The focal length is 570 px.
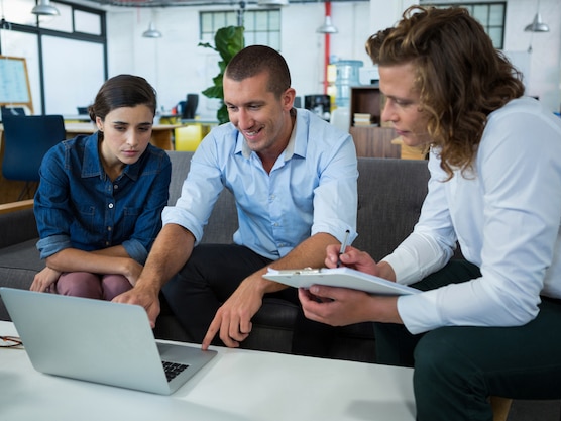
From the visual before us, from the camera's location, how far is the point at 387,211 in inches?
83.8

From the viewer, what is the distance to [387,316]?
111 cm

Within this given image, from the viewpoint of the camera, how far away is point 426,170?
7.03 ft

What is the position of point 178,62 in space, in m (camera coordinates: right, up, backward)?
(-2.11, 3.05, -11.64)

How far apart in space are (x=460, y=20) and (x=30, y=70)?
9978mm

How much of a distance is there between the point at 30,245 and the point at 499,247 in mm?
2000

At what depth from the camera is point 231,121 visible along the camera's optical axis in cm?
180

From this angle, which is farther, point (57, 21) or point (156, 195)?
point (57, 21)

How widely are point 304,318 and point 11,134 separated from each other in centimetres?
363

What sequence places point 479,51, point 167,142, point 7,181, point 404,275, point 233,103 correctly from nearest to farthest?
1. point 479,51
2. point 404,275
3. point 233,103
4. point 7,181
5. point 167,142

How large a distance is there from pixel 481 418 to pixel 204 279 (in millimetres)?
990

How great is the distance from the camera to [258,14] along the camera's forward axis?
11245 mm

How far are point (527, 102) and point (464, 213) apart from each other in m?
0.27

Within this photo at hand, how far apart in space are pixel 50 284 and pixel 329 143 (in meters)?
1.00

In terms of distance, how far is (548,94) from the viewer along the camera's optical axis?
10.1 meters

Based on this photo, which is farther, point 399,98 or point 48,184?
point 48,184

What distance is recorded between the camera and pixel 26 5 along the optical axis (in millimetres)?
9523

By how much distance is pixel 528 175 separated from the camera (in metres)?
0.98

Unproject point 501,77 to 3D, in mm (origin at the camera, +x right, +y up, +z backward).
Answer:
(436, 262, -1110)

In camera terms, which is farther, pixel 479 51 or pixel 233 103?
pixel 233 103

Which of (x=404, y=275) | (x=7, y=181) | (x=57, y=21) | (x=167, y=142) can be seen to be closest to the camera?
(x=404, y=275)

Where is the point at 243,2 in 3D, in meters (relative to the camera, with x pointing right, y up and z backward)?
(-0.65, 3.64, -9.90)

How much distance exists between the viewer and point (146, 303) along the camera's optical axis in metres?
1.40
